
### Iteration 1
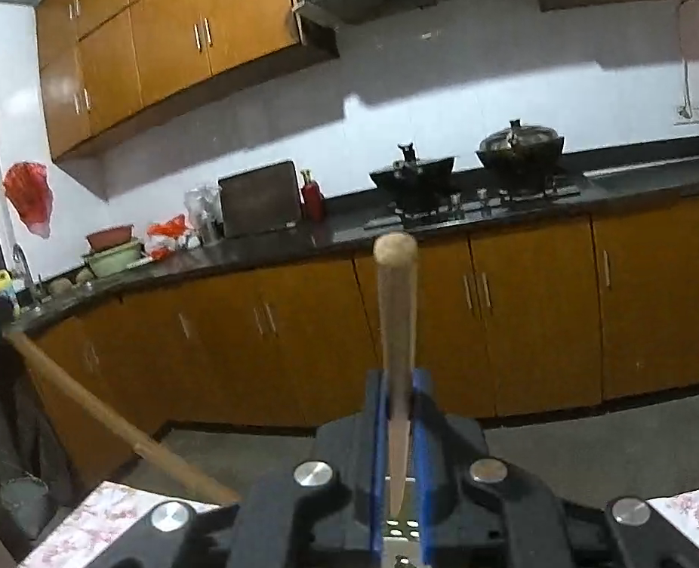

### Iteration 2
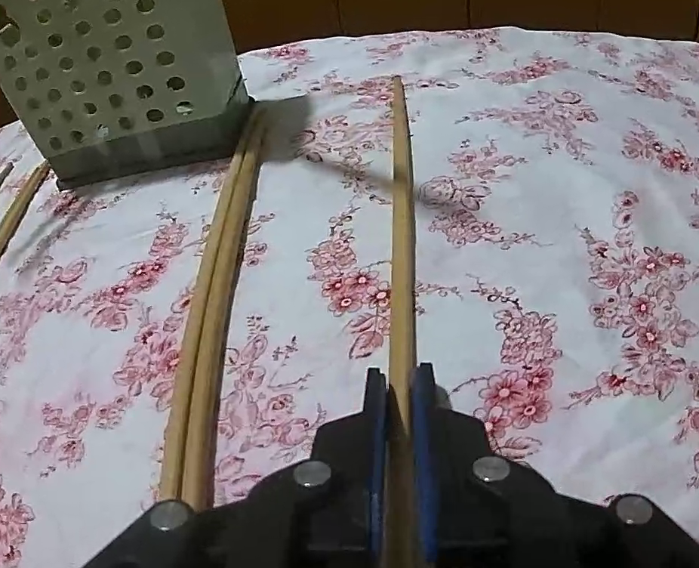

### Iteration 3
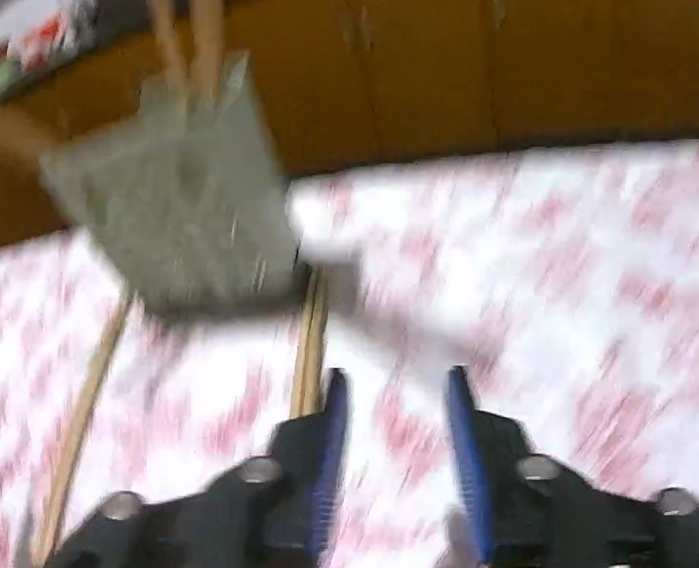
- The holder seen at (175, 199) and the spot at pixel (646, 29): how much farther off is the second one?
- 81 cm.
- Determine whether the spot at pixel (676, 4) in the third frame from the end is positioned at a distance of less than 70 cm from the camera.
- No.
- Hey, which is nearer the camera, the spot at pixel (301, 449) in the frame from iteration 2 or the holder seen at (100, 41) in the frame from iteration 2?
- The spot at pixel (301, 449) in the frame from iteration 2.
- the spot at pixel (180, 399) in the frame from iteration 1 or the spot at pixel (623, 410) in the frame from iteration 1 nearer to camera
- The spot at pixel (623, 410) in the frame from iteration 1.
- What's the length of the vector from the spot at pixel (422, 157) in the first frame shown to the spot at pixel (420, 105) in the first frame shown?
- 22 cm.
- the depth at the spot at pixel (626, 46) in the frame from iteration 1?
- 147 cm.
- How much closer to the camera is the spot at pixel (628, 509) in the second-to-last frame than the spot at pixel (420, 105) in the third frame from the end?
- 177 cm.
